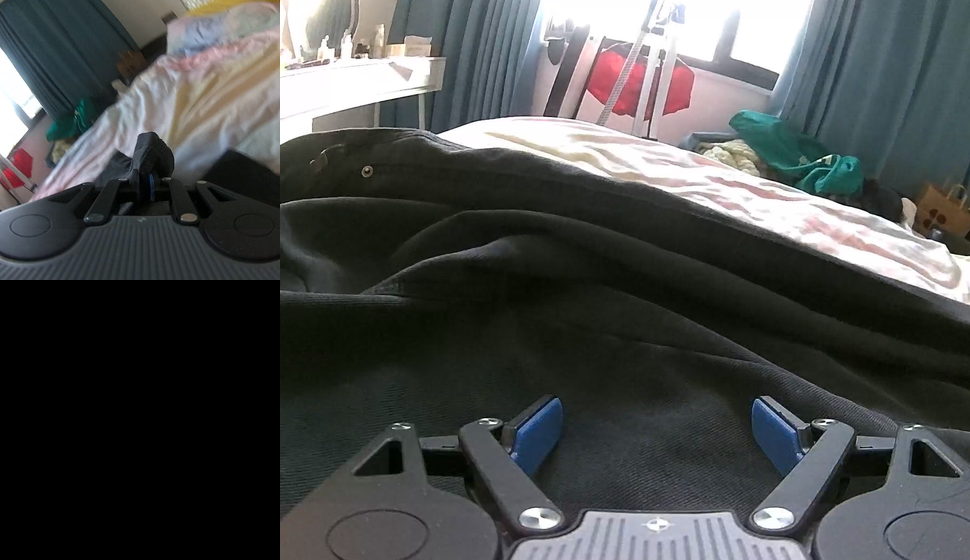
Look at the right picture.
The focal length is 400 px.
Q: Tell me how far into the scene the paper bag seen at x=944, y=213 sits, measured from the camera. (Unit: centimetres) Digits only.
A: 145.6
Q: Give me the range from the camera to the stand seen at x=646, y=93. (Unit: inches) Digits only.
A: 50.0
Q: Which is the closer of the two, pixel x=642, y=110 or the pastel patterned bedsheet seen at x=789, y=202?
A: pastel patterned bedsheet seen at x=789, y=202
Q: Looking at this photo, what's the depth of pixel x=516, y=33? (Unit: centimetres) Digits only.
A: 157.0
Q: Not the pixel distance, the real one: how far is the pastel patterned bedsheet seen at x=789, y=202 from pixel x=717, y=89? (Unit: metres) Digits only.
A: 1.377
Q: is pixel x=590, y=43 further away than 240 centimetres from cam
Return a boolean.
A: false
